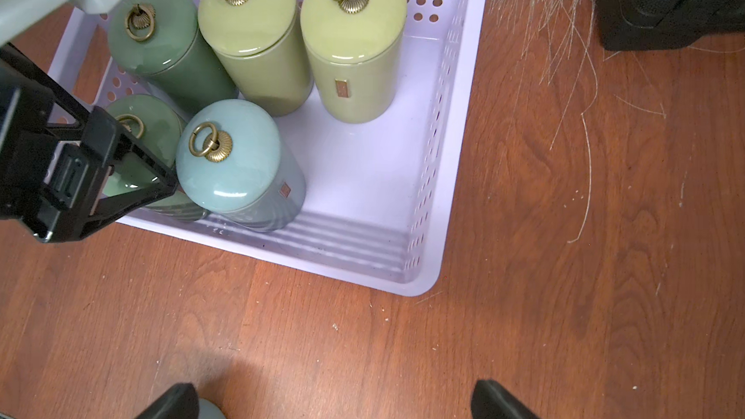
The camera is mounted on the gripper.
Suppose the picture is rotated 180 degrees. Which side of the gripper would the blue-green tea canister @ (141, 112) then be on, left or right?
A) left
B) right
B) right

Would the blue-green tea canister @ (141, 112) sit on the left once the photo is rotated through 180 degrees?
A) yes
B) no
B) no

